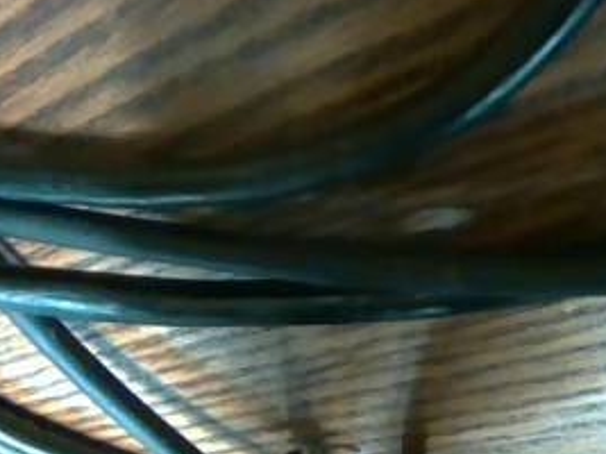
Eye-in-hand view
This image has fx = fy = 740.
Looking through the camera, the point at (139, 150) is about 3.0 in away.
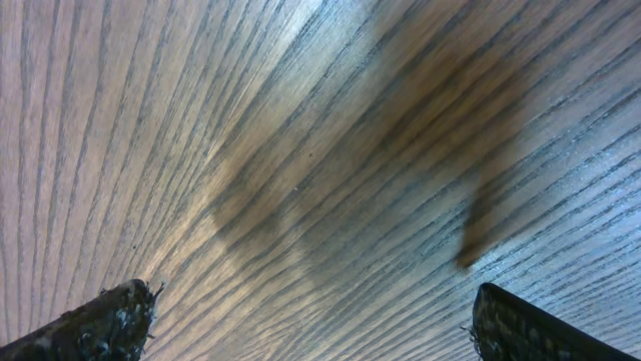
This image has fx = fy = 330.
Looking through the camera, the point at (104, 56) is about 4.2 in away.
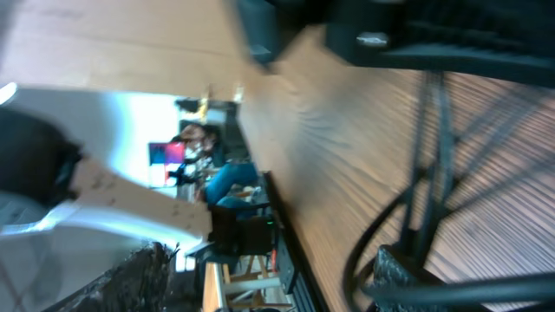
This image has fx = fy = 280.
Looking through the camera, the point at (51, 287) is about 136.0 in away.
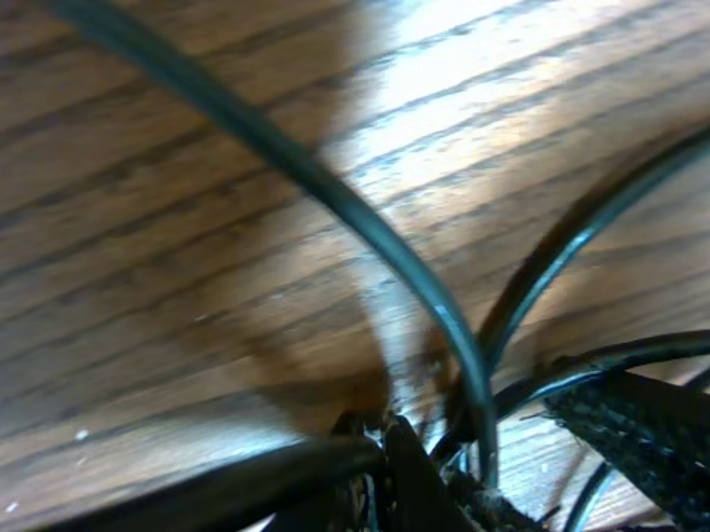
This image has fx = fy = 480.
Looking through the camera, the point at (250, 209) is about 2.7 in away.
